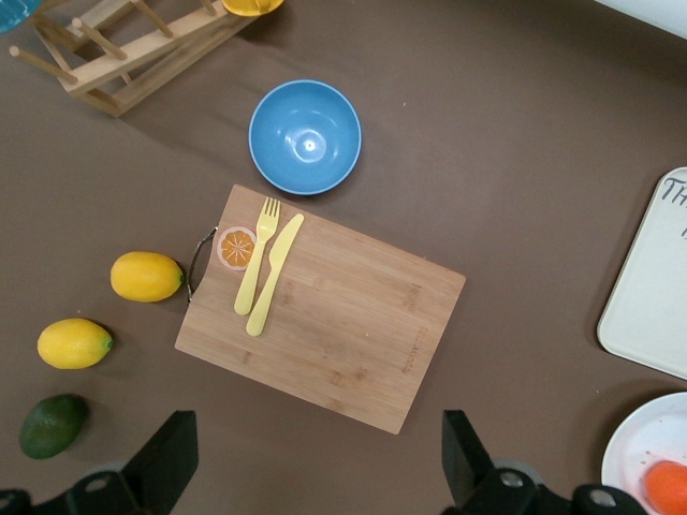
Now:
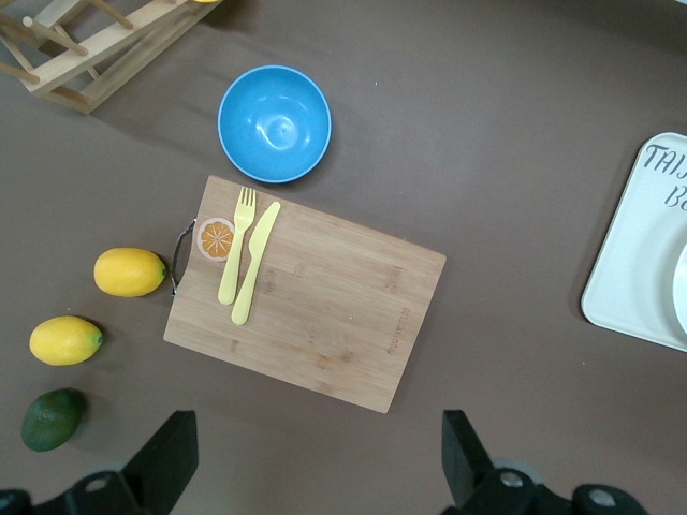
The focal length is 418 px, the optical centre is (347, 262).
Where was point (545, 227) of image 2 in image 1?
[564, 254]
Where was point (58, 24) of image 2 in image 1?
[97, 29]
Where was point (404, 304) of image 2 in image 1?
[421, 323]
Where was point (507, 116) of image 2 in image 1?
[530, 143]
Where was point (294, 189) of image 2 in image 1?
[318, 202]
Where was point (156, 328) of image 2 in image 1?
[167, 336]
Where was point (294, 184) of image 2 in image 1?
[319, 197]
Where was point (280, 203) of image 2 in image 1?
[304, 215]
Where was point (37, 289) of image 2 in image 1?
[48, 289]
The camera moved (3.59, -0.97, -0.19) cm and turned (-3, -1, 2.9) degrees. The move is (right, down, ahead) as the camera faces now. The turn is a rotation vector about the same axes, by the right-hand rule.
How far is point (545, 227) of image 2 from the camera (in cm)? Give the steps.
In image 1: (564, 254)
Lens distortion: small
Corrected for the turn = (564, 254) rotated by (3, 1, -2.9) degrees = (573, 221)
Disparity in x = 573 - 545 = 28 px
Pixels from centre = 573 - 347 = 226 px
Depth = (focal length · move right - pixels from centre · move ahead) / disparity = (418 · 3.59 - 226 · (-0.19)) / 28 = (1500.62 - (-42.94)) / 28 = 1543.56 / 28 = 55.1 cm
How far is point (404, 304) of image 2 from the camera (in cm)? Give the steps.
In image 1: (421, 323)
Lens distortion: small
Corrected for the turn = (421, 323) rotated by (3, 1, -2.9) degrees = (431, 297)
Disparity in x = 431 - 404 = 27 px
Pixels from centre = 431 - 347 = 84 px
Depth = (focal length · move right - pixels from centre · move ahead) / disparity = (418 · 3.59 - 84 · (-0.19)) / 27 = (1500.62 - (-15.96)) / 27 = 1516.58 / 27 = 56.2 cm
